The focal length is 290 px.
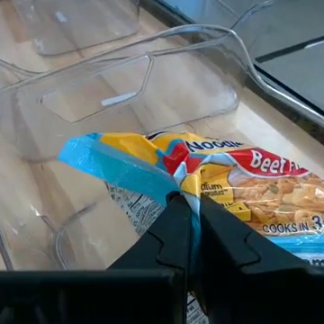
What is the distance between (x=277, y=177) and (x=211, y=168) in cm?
3.1

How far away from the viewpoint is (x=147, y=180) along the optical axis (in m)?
0.12

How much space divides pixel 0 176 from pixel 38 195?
0.145 ft

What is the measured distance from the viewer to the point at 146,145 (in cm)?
13.0

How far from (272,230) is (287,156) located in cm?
16.8

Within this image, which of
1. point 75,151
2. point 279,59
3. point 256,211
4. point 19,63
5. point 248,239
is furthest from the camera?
point 279,59

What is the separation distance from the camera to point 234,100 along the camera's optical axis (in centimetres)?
31.0

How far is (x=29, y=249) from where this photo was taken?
206mm

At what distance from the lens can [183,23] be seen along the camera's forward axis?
404 mm

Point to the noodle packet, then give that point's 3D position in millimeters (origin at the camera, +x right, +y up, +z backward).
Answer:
(260,202), at (38, -16, -113)

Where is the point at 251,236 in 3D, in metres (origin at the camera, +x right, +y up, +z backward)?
(0.023, -0.019, -0.074)

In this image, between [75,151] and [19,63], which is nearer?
[75,151]

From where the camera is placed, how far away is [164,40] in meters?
0.21

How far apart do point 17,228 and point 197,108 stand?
0.644ft

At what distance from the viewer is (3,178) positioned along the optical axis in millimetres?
250

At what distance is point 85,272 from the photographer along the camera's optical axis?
0.04 m

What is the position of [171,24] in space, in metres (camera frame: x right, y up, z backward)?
(0.014, 0.200, -0.426)

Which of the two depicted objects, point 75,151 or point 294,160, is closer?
point 75,151
